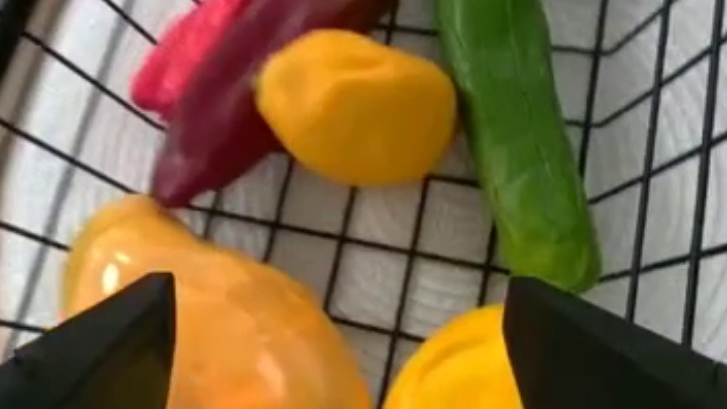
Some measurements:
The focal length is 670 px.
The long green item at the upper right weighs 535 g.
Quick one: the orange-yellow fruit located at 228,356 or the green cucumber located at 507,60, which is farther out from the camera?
the green cucumber

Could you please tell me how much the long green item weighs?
It weighs 535 g.

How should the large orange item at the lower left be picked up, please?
Gently, around its middle, without squeezing hard.

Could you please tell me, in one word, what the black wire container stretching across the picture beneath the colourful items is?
Basket

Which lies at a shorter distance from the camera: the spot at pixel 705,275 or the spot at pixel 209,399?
the spot at pixel 209,399

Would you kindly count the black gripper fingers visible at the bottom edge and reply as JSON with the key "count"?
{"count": 2}

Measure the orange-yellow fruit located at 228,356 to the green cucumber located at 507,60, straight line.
12.4 centimeters

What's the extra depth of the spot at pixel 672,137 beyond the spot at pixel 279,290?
4.7 centimeters

